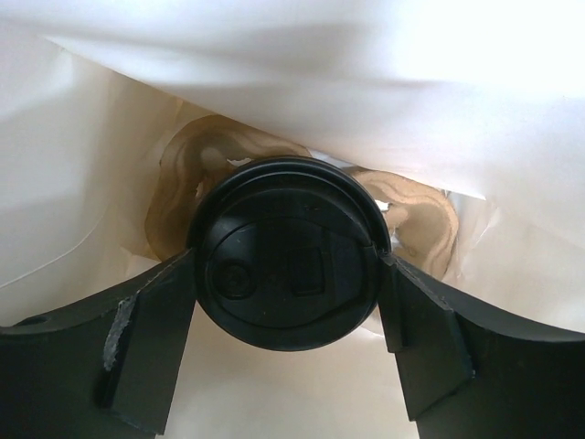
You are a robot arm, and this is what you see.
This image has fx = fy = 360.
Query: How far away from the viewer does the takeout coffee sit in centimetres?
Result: 13.4
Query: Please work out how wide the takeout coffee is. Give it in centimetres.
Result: 7.8
